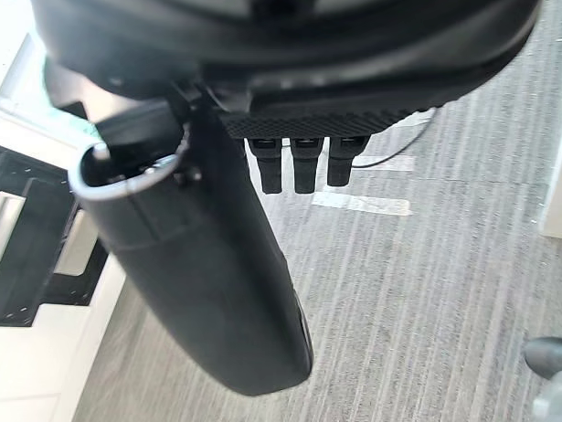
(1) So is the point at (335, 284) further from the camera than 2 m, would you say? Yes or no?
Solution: no
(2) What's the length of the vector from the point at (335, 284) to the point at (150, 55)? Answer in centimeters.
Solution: approximately 77.3 cm
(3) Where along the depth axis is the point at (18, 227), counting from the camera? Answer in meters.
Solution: approximately 0.880 m
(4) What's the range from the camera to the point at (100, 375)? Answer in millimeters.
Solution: approximately 1341 mm
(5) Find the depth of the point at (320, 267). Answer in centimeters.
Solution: approximately 81.2 cm
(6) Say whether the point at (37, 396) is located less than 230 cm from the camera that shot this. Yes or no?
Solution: yes
